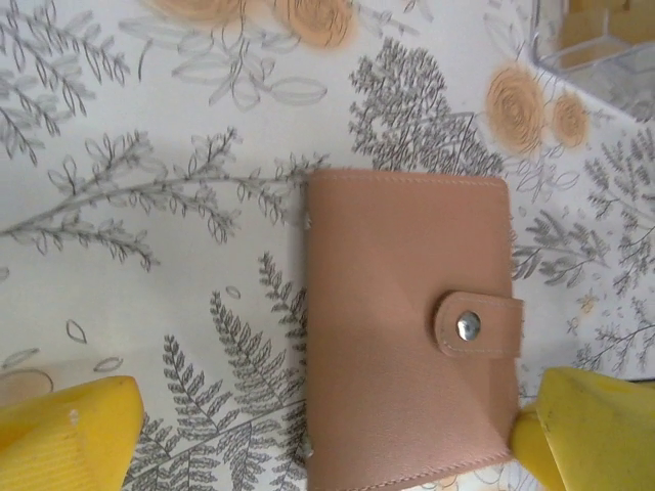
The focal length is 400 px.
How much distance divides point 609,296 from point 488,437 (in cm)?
13.7

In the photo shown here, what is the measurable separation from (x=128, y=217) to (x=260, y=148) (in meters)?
0.04

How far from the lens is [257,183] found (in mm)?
128

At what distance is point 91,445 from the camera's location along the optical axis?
0.08 meters

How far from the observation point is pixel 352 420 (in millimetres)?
125

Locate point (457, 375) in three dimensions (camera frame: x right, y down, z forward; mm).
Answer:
(43, 44, 136)

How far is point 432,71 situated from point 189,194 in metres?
0.11

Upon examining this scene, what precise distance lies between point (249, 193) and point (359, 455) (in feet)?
0.29

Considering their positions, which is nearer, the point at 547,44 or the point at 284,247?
the point at 284,247

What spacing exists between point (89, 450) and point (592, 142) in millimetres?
253

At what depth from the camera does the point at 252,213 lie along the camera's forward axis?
0.418 feet

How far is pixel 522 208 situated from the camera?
18.8 centimetres

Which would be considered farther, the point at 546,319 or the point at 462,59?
the point at 546,319

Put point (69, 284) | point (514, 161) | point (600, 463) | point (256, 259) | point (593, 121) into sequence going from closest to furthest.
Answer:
1. point (600, 463)
2. point (69, 284)
3. point (256, 259)
4. point (514, 161)
5. point (593, 121)

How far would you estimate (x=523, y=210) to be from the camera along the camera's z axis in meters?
0.19

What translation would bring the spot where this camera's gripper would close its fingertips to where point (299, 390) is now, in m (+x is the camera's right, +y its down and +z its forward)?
(-0.013, 0.015, 0.042)

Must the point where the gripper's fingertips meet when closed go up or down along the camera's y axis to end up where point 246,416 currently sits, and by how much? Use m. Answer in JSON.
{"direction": "down", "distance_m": 0.020}

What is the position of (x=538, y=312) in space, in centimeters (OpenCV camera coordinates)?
(10.2, 3.3, 19.4)

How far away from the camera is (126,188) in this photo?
111 millimetres

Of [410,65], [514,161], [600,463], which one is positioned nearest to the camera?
[600,463]

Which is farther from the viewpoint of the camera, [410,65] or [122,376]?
[410,65]

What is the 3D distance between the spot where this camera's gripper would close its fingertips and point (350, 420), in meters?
0.04

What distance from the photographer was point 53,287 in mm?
103

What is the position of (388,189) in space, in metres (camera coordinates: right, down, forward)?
(0.019, -0.018, 0.129)

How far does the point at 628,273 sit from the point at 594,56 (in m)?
0.13

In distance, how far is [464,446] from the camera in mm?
136

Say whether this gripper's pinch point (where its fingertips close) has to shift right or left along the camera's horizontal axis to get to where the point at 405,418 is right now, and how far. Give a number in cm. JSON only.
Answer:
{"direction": "right", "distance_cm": 2.3}
